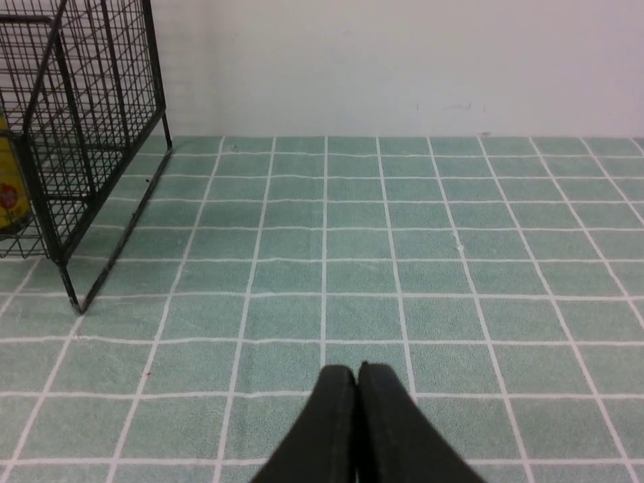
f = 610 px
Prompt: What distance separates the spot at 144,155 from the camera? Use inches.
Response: It's roughly 21.6 inches from the lens.

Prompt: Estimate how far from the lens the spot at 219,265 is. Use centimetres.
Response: Looks like 41.5 centimetres.

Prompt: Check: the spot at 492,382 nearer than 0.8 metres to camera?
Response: Yep.

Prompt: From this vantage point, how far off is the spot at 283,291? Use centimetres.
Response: The spot at 283,291 sits about 39.2 centimetres away.

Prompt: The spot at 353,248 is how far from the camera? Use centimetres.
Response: I'd estimate 43.1 centimetres.

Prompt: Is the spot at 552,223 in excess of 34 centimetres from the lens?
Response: Yep.

